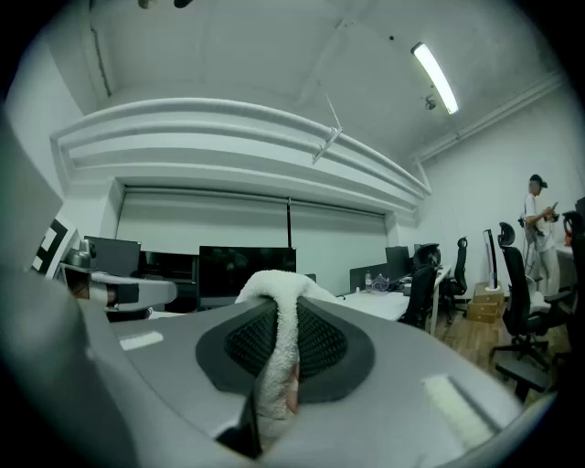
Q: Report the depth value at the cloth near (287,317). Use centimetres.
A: 9.5 cm
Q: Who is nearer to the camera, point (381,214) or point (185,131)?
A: Point (185,131)
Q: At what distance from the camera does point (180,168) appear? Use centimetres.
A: 80.1 cm
